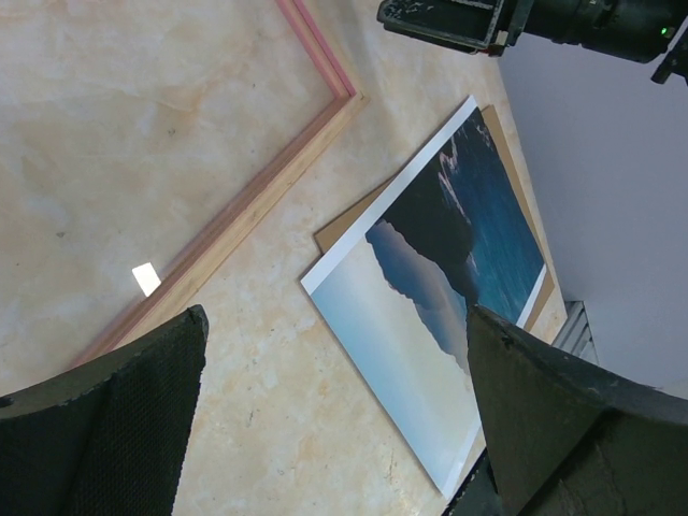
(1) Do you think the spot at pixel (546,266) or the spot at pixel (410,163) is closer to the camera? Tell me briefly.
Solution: The spot at pixel (410,163), it seems.
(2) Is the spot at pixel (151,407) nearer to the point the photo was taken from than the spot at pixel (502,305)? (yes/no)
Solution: yes
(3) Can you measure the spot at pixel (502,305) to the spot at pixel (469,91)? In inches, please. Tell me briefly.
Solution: Approximately 11.3in.
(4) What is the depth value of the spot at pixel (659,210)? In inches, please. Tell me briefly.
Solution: 27.4in, roughly.
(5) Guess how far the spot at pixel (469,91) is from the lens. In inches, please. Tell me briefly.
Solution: 24.3in.
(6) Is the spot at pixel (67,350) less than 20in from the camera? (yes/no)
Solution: yes
